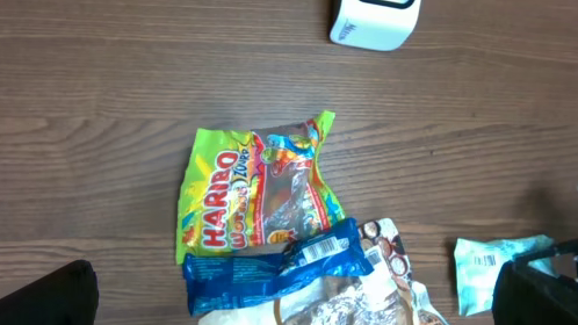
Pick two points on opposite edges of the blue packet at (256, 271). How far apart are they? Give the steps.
Real span ≈ 17.8 cm
Opposite edges: (187, 287), (361, 248)
Span in pixels = √((361 − 187)² + (287 − 248)²) = 178 px
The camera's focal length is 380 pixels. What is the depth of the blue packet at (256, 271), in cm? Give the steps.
Depth = focal length × real span ÷ span in pixels = 380 × 17.8 ÷ 178 = 38.0 cm
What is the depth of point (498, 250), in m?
0.434
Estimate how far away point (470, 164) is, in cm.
46.7
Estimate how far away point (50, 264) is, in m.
0.366
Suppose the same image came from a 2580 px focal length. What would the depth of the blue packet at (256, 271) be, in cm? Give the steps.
Depth = focal length × real span ÷ span in pixels = 2580 × 17.8 ÷ 178 = 258.0 cm
